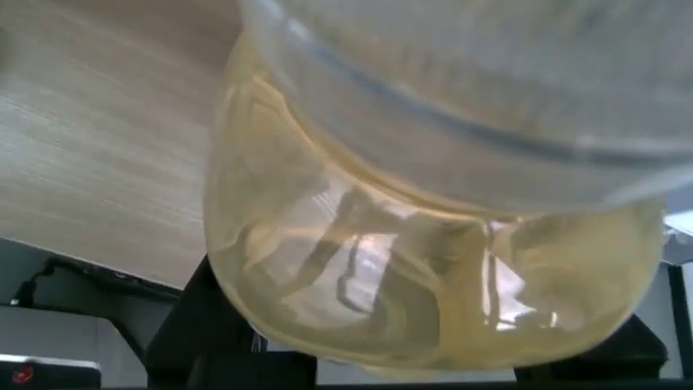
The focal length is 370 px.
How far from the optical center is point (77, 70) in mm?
417

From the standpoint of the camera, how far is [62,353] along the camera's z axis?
68.2cm

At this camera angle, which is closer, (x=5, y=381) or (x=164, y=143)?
(x=164, y=143)

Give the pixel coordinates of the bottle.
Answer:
[434,228]

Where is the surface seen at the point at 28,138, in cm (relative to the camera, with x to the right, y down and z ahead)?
(-33.4, -5.9, 37.7)

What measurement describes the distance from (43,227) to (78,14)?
0.26 meters

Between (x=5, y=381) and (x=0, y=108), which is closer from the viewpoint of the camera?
(x=0, y=108)

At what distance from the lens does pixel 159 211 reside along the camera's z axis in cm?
41.1

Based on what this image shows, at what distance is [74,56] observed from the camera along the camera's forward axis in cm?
41.9

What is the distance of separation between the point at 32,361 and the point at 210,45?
66.7cm

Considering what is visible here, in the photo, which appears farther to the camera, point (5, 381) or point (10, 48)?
point (5, 381)

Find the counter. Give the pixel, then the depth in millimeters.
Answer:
(84, 151), 397 millimeters

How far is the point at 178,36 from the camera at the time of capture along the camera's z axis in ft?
1.58

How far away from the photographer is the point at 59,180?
37.9 centimetres

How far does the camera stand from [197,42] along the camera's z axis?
0.49 metres

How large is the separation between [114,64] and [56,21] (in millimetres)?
77

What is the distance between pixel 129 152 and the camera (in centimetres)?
41.6

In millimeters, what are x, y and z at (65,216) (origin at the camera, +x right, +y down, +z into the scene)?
(-290, 22, 372)

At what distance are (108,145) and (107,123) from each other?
0.092 ft
